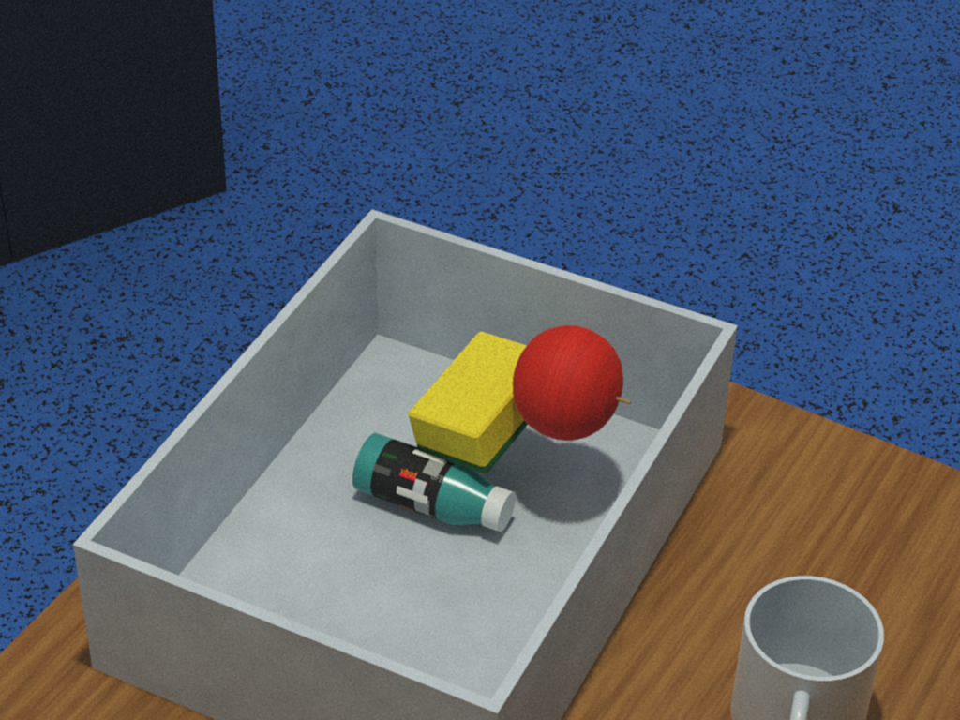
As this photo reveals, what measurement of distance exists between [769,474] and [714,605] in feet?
0.466

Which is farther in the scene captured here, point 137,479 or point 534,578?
point 534,578

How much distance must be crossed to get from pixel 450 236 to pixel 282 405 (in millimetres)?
181

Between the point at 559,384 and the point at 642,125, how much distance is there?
1.884 meters

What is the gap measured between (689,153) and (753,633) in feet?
6.228

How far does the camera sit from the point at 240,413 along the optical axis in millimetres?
1459

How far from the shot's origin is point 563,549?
1475 millimetres

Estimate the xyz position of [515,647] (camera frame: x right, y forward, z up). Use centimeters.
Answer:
(2.4, 140.5, -19.6)

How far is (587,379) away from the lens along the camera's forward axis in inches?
55.21

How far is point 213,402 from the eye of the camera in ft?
4.635

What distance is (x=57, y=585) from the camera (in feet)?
8.114

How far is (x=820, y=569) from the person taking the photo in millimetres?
1470

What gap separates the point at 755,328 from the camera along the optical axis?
112.77 inches

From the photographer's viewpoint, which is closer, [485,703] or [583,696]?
[485,703]

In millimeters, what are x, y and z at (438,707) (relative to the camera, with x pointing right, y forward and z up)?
(-25, 1235, -209)

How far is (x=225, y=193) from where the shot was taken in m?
3.074

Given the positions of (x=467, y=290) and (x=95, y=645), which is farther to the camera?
(x=467, y=290)
